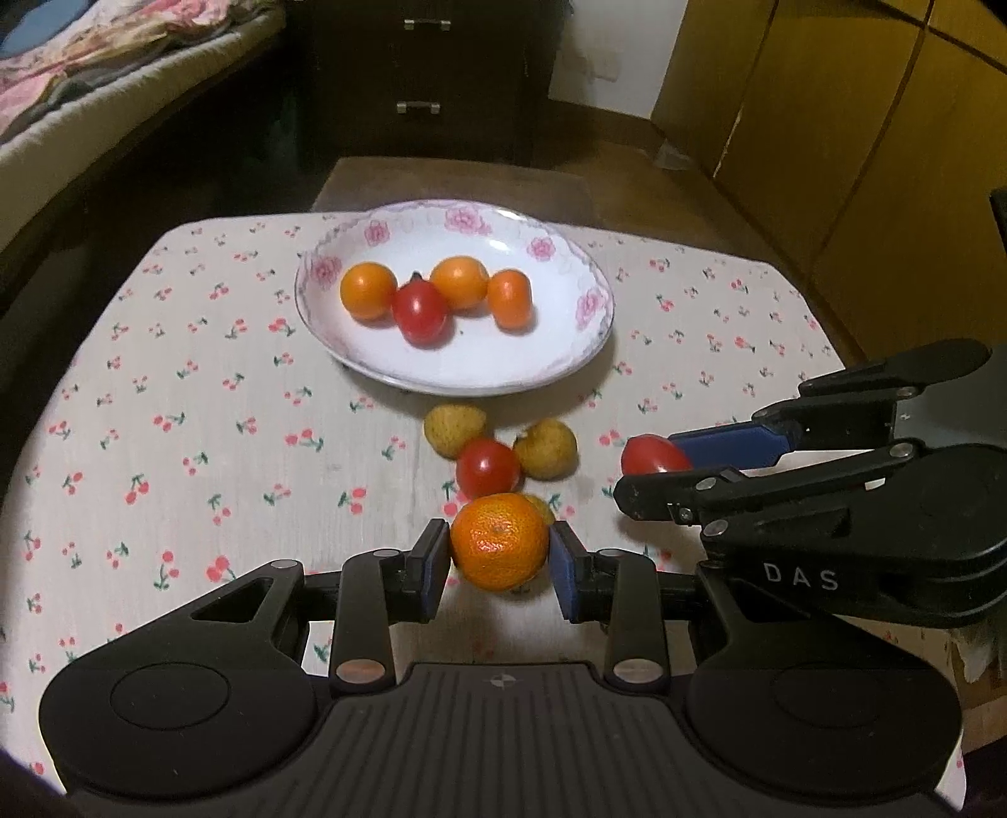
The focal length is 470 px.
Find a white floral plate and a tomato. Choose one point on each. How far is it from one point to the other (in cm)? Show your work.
White floral plate: pixel (407, 236), depth ≈ 30.6 cm
Tomato: pixel (488, 467), depth ≈ 20.1 cm
Gap in the image plane ≈ 16.1 cm
Depth gap = 30.6 - 20.1 = 10.5 cm
Straight-line distance = sqrt(gap in the image plane^2 + depth gap^2) = sqrt(16.1^2 + 10.5^2) = 19.2 cm
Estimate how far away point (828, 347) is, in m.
0.341
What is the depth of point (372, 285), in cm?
24.3
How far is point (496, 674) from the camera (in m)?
0.061
